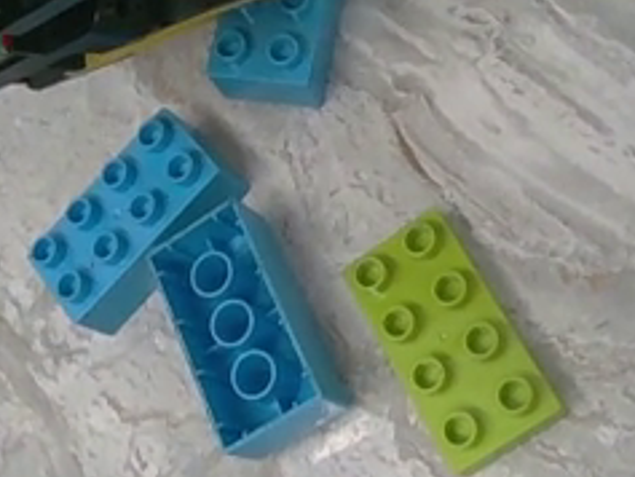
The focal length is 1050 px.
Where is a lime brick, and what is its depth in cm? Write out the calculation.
Location: (467, 371)
Endpoints: (384, 242), (513, 446)
Apparent span = sqrt((513 - 384)**2 + (446 - 242)**2) = 241 px
Real span ~ 6.4 cm
Distance = focal length * real span / apparent span = 1050 * 6.4 / 241 = 27.9 cm
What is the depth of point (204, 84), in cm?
33.6
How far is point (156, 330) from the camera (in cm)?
31.8
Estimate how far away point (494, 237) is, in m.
0.28
